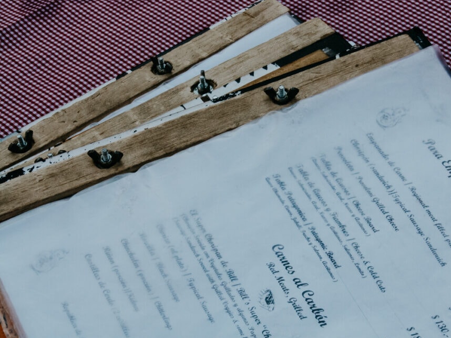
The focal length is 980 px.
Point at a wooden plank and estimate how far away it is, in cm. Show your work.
Position in the image: (213, 74)
Edges: (17, 166), (327, 27)
Apparent size = √((327 − 17)² + (166 − 27)²) = 340 px
Actual size ≈ 24.5 cm
Distance = focal length × actual size / apparent size = 980 × 24.5 / 340 = 70.6 cm
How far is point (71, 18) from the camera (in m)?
0.863
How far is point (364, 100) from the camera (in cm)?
62.8
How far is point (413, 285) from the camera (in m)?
0.574
